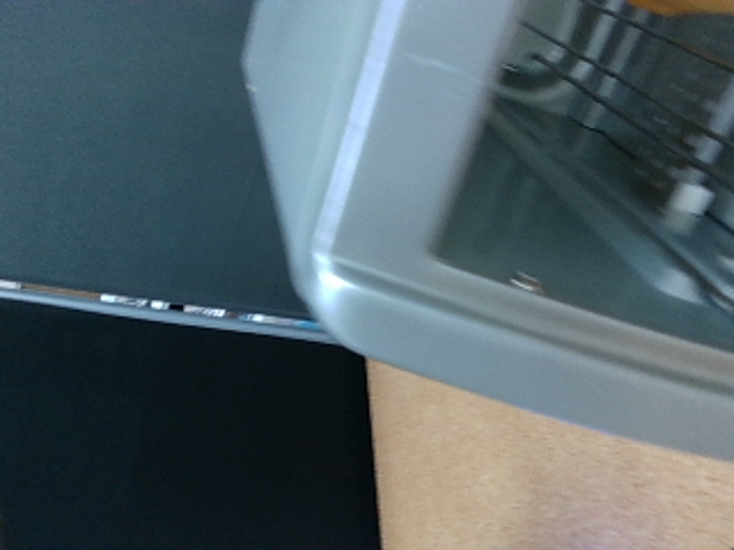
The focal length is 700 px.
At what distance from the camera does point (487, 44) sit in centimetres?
13.6

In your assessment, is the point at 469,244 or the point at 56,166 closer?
the point at 469,244

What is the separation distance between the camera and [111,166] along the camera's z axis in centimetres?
59.9

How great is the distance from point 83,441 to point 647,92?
56.8 cm

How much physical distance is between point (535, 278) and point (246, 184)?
495 mm

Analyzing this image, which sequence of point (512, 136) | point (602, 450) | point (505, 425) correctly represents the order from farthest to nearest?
point (505, 425) → point (602, 450) → point (512, 136)

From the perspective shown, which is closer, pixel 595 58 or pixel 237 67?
pixel 595 58

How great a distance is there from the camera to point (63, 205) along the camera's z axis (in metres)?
0.626

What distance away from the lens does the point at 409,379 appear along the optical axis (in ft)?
2.273

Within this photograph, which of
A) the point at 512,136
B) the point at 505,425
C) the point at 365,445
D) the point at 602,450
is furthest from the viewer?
the point at 365,445

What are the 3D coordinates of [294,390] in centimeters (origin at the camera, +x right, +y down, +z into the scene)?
(-9.0, 12.6, 75.3)

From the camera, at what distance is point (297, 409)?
2.427 ft

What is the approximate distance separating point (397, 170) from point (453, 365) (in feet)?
0.152

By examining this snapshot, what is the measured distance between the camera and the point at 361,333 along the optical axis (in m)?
0.158

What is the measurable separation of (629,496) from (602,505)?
2.4cm

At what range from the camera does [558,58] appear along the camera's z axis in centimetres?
35.6

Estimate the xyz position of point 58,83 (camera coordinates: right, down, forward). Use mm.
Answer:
(-244, -145, 538)

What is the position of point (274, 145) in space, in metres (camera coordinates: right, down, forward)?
(-0.032, -0.040, 0.217)

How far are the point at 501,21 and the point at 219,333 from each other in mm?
669

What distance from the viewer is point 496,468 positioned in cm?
52.3

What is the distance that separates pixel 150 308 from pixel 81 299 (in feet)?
0.222

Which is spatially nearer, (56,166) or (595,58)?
(595,58)

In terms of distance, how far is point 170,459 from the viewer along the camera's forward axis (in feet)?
2.180
